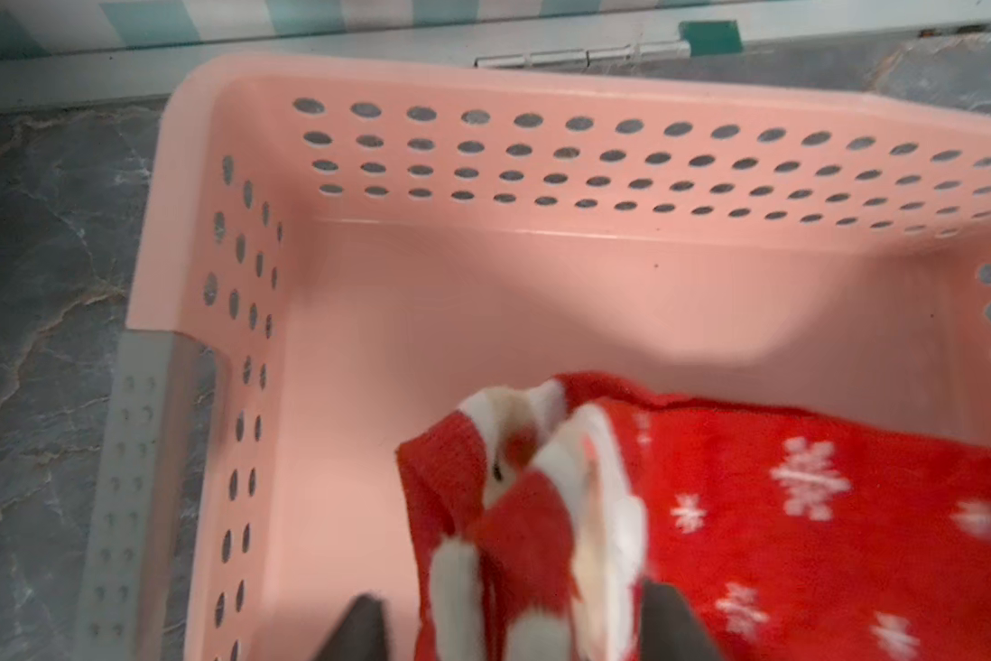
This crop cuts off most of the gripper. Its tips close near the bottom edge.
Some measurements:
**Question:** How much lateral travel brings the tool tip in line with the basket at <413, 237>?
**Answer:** Left: 3.5 centimeters.

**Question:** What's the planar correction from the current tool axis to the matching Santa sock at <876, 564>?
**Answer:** Right: 12.4 centimeters, down: 8.2 centimeters.

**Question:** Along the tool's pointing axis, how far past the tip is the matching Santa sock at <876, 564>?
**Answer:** 8.1 centimeters.

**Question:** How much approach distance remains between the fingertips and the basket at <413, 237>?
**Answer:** 14.6 centimeters.

